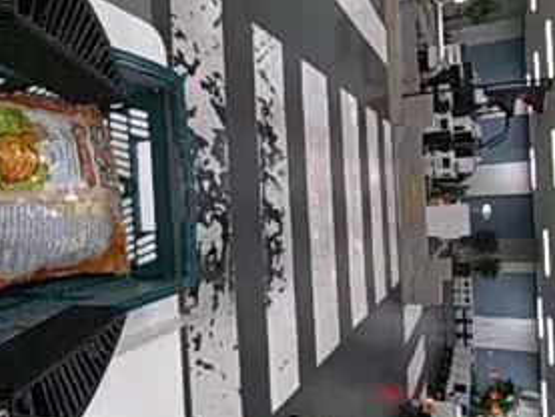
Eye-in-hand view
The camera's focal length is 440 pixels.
The camera sees the spot at pixel 399,107 at a depth of 6.14 m.
From the viewpoint of this photo, the spot at pixel 247,85 is 2.40 m away.
In this image, the depth of the spot at pixel 157,307 is roughly 0.59 m.
Judging by eye, the spot at pixel 325,197 is 3.48 m from the camera.
